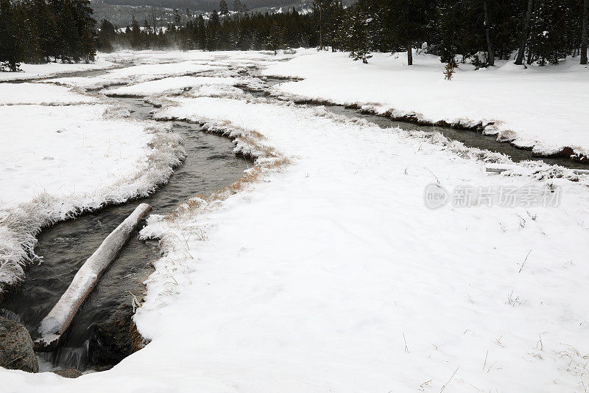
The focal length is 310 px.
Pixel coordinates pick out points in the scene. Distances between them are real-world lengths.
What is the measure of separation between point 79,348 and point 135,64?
66723 millimetres

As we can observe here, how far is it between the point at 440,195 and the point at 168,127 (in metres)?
14.6

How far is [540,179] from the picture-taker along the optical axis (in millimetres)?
9016

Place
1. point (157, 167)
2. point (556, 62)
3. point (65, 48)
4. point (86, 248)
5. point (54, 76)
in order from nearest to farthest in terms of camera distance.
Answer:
point (86, 248)
point (157, 167)
point (556, 62)
point (54, 76)
point (65, 48)

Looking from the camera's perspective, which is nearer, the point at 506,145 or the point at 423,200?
the point at 423,200

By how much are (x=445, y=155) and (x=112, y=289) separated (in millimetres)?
11279

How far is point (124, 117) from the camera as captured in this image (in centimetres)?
1920

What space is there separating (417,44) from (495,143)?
1542 inches

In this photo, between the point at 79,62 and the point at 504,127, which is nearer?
the point at 504,127

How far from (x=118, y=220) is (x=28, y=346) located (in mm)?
4811

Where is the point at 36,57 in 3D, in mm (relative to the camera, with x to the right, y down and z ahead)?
(-42906, -23014, 52188)

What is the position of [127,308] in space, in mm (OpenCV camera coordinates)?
(-2927, 1955, 5484)

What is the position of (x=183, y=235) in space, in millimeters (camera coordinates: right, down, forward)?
(-2533, 892, 7176)

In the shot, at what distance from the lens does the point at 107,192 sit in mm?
9492

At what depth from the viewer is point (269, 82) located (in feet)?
118

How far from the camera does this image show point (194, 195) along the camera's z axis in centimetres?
1005

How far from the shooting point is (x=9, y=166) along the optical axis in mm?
10641

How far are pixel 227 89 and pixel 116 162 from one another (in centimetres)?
1955

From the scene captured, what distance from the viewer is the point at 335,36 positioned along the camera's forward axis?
65812mm

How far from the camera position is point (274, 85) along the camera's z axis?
3300 cm

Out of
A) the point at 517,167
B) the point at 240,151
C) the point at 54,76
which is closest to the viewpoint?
the point at 517,167

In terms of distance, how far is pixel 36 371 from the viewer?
157 inches

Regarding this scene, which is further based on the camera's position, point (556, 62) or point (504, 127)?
point (556, 62)
